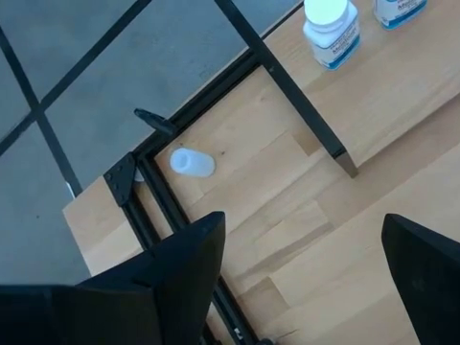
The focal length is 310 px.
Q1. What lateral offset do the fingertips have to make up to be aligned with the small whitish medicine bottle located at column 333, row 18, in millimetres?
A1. 39 to the right

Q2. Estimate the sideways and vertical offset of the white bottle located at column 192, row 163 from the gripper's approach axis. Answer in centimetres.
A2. 11.8 to the left and 6.4 down

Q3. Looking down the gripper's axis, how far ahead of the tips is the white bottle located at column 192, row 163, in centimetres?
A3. 27.8

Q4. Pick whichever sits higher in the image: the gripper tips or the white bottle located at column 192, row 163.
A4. the white bottle located at column 192, row 163

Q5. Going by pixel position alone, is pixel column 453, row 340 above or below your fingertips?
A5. below

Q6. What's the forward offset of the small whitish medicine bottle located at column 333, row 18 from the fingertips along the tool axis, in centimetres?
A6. 21.1

